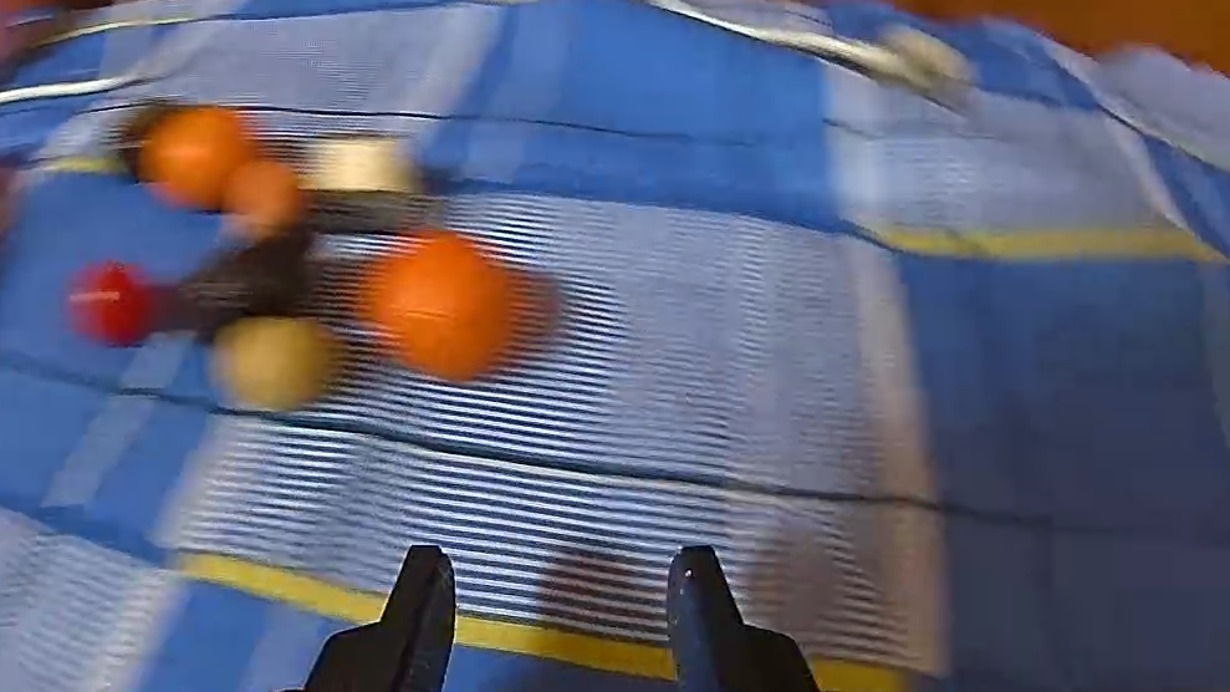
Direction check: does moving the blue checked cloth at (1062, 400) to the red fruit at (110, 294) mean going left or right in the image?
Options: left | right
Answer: left
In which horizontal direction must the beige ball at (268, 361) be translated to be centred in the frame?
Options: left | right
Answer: right
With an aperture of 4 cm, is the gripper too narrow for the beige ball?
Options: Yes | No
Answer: No
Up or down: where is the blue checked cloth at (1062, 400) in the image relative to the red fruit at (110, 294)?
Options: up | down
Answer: down
